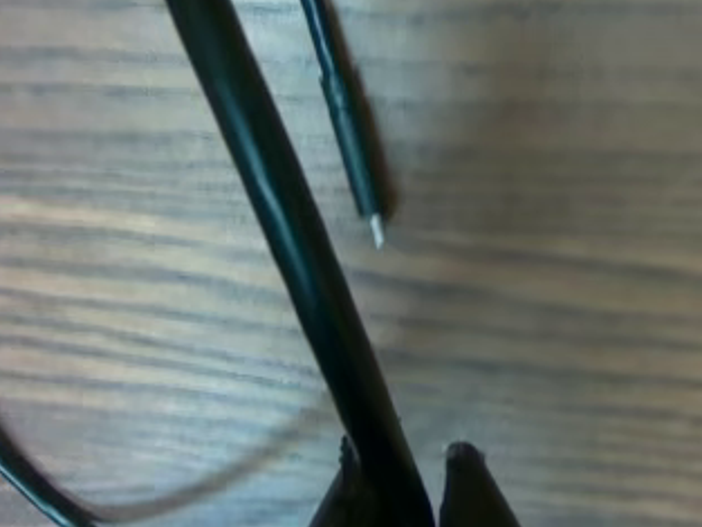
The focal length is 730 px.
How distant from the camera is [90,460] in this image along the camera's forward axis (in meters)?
0.20

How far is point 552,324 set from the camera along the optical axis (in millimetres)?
166

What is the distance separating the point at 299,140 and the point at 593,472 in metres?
0.11

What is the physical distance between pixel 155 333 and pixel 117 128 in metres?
0.05

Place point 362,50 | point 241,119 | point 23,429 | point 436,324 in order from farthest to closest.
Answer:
1. point 23,429
2. point 436,324
3. point 362,50
4. point 241,119

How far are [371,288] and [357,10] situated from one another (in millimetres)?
61

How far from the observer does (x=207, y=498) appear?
195mm

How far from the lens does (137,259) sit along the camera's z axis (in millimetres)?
173

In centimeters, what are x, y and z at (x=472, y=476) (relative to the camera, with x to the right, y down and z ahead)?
(1.4, 2.4, 8.1)

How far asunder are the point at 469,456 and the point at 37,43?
0.13 m

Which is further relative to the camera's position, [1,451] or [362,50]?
[1,451]

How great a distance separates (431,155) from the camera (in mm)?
155

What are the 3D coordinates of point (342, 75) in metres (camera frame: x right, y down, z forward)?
(-0.002, -0.039, 0.149)

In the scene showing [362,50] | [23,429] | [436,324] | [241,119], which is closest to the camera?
[241,119]

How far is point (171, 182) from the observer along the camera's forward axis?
0.16 m

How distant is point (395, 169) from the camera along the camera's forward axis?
6.18 inches

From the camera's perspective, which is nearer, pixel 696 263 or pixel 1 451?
pixel 696 263

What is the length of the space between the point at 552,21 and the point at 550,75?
11 millimetres

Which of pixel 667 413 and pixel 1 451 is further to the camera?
pixel 1 451

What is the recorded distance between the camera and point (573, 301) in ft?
0.54

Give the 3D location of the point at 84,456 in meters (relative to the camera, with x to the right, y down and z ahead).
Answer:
(-0.066, 0.048, 0.195)

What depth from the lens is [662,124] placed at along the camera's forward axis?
14.6 centimetres

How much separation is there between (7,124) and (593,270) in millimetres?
132
